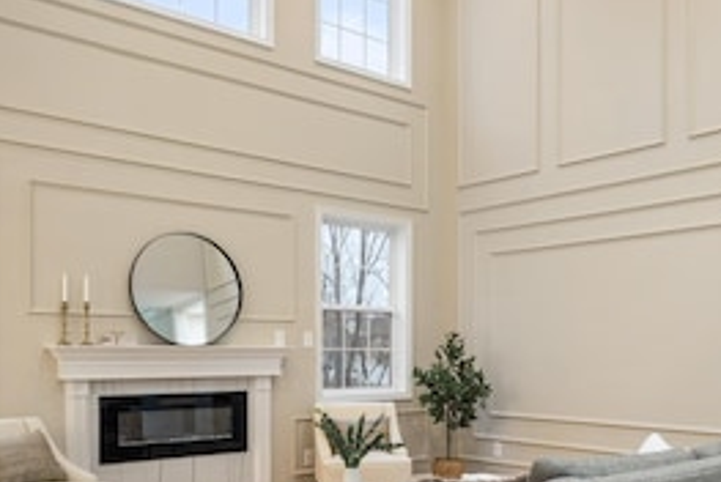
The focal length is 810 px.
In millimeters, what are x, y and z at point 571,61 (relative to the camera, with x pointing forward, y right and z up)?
(5991, 1565, 1289)

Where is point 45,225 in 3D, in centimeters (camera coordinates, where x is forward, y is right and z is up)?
(511, -180, 5)

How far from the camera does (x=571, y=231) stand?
5.83 m

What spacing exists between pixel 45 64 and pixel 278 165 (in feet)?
5.16

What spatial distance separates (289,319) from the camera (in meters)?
5.97

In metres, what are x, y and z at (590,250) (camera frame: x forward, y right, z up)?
(5.68, 1.66, -0.07)

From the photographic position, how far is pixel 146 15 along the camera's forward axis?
224 inches

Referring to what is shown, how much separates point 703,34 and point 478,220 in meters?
2.27

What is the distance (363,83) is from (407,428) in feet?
9.04

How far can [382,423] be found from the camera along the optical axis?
5.70 metres

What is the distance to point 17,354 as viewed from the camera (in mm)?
4907

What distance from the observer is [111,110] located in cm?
544

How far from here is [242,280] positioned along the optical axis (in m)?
5.79

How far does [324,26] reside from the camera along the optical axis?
21.9ft

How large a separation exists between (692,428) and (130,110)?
408 centimetres

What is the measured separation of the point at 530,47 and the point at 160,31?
2644 millimetres

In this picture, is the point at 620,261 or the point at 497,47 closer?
the point at 620,261

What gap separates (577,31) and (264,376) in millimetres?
3333

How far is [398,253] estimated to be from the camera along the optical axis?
6.76m

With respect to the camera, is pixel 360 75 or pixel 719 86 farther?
pixel 360 75
